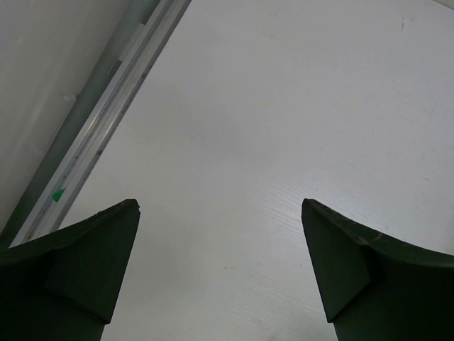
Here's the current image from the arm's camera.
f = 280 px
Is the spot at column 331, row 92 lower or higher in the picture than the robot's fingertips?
higher
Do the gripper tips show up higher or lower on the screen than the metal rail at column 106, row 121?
lower
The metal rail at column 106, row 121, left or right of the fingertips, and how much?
left 16.0 cm
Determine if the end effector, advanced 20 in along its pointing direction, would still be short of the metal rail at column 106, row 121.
no
